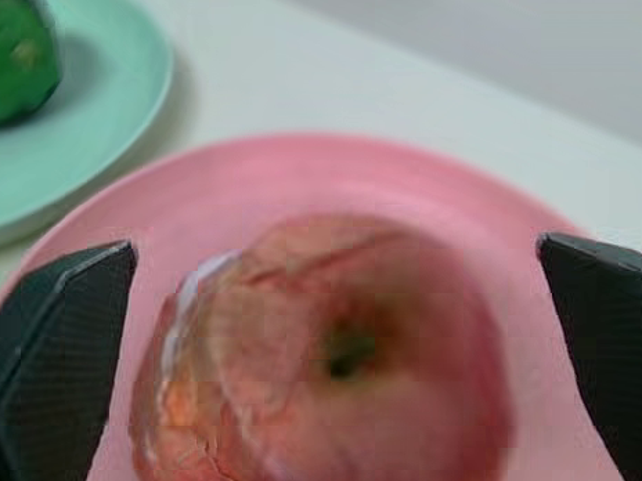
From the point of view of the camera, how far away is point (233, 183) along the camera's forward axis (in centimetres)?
19.8

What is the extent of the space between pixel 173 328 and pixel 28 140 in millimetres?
131

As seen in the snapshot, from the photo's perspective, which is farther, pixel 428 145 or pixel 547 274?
pixel 428 145

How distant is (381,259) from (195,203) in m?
0.089

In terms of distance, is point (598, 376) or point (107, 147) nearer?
point (598, 376)

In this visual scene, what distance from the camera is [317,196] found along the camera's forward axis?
0.664 feet

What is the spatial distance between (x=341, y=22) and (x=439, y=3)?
7.8 centimetres

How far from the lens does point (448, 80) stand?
285mm

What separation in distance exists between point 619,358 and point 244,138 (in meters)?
0.154

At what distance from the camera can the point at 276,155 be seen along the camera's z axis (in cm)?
20.6

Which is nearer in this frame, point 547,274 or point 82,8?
point 547,274

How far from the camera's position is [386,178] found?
21.1cm

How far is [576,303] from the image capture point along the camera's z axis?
3.63 inches

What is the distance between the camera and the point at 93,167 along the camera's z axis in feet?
0.642

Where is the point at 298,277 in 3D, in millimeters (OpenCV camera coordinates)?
(-5, 8, 118)

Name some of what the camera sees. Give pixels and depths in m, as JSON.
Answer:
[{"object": "pink-red apple", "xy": [321, 378], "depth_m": 0.103}]

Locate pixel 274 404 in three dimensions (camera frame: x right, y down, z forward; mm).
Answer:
(-8, 29, 98)

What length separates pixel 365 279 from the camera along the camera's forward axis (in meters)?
0.119
